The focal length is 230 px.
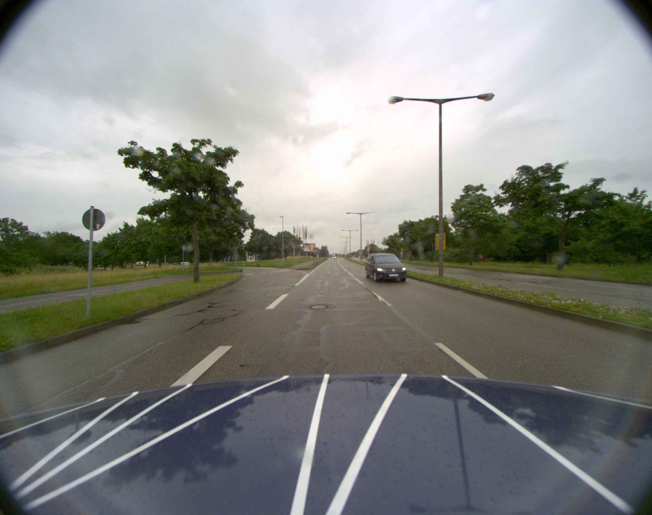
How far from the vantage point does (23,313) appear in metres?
6.43

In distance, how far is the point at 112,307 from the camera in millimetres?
7313

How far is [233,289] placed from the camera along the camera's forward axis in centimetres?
1344

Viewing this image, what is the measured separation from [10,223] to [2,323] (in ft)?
276

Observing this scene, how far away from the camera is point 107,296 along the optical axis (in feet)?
29.6

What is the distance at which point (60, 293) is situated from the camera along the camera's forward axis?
35.1ft

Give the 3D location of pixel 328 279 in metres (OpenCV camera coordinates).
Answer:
(0.10, 1.43, 16.73)

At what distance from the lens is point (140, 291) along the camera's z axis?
1212 cm

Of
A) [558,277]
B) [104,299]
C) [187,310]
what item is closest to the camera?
[187,310]

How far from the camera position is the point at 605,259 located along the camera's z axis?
38663mm

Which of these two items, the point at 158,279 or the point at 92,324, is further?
the point at 158,279

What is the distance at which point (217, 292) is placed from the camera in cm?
1252

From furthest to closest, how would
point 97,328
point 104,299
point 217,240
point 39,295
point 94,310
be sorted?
point 217,240
point 39,295
point 104,299
point 94,310
point 97,328

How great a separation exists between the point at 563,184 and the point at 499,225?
9.14 meters

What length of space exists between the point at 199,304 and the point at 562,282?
20828 mm

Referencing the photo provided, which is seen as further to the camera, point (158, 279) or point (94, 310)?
point (158, 279)

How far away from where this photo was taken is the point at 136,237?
54622mm

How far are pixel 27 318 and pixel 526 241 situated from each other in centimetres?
5832

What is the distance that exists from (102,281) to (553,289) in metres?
26.0

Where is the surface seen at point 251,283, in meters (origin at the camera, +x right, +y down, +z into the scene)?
(-5.41, 1.67, 16.39)

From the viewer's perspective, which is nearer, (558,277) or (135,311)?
(135,311)

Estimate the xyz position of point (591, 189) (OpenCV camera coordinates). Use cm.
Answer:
(1901, -507, 1648)

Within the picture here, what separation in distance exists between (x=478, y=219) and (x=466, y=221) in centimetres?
539
